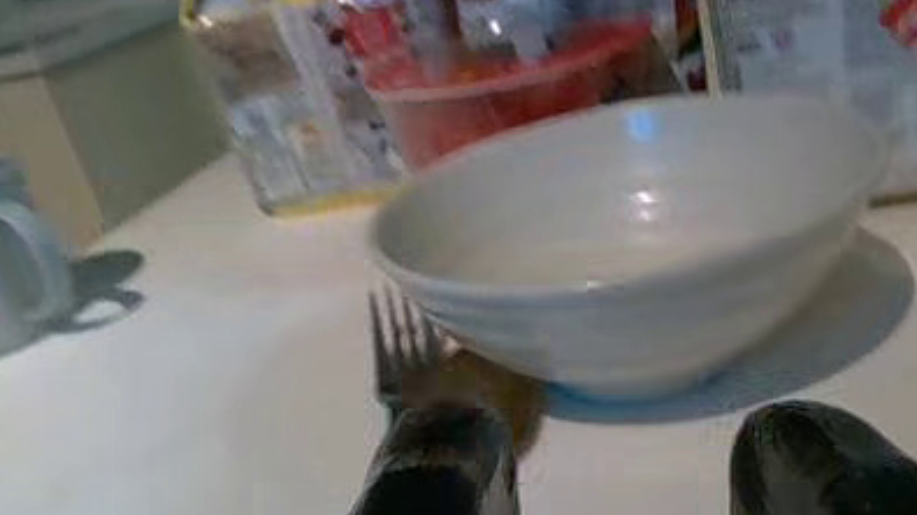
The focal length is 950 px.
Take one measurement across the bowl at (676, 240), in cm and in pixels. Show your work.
True size ≈ 12.1 cm
Edges: (420, 301), (869, 195)
Apparent size = √((869 - 420)² + (301 - 195)²) = 461 px
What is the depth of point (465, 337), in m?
0.267
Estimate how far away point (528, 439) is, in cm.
27.9
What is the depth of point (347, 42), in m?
0.478
